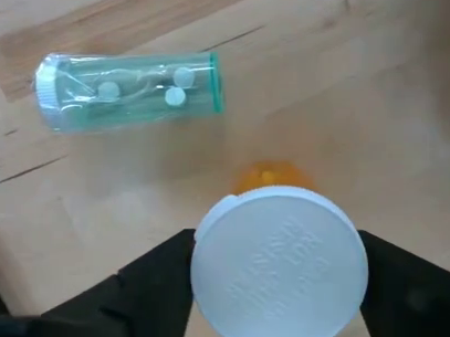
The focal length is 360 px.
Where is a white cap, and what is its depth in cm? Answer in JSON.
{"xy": [278, 273], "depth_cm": 9.3}
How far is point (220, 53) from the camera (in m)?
0.143
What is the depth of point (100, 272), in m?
0.169
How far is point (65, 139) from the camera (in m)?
0.154
